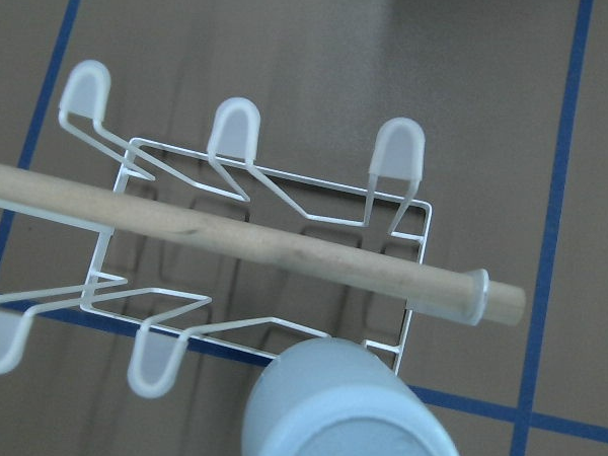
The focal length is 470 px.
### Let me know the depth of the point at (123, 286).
About 0.346 meters

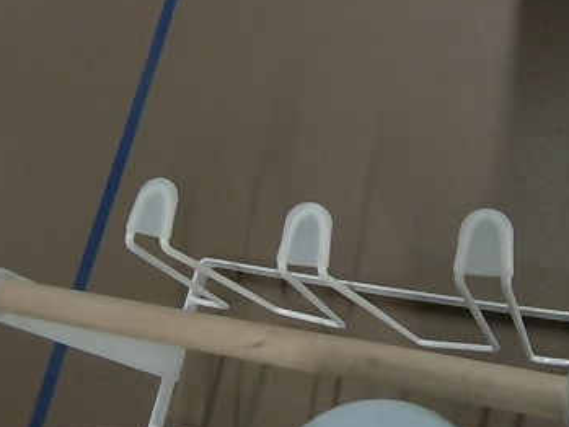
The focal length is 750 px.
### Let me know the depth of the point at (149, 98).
About 0.510 meters

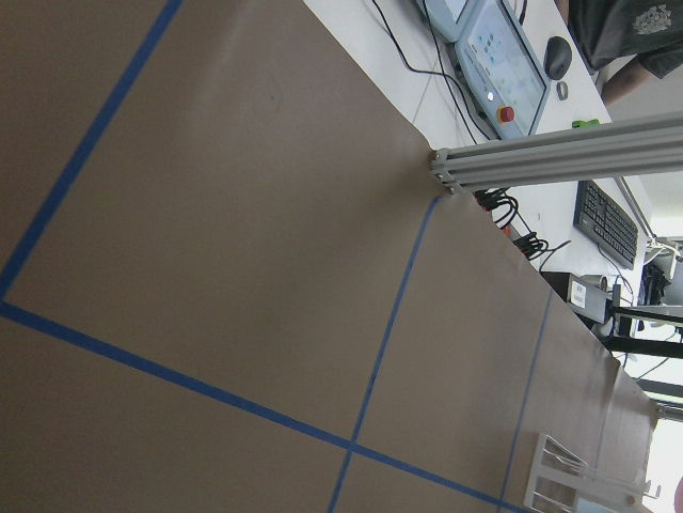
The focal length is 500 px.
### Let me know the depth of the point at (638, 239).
About 1.620 meters

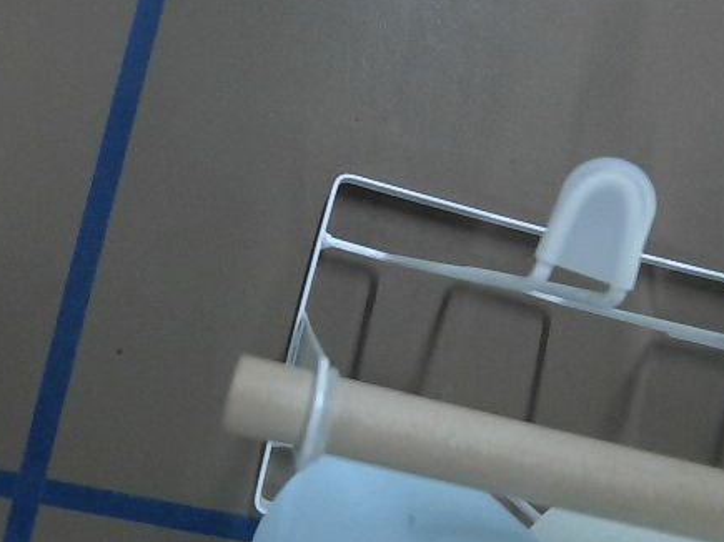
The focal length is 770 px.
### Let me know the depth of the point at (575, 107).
About 0.316 meters

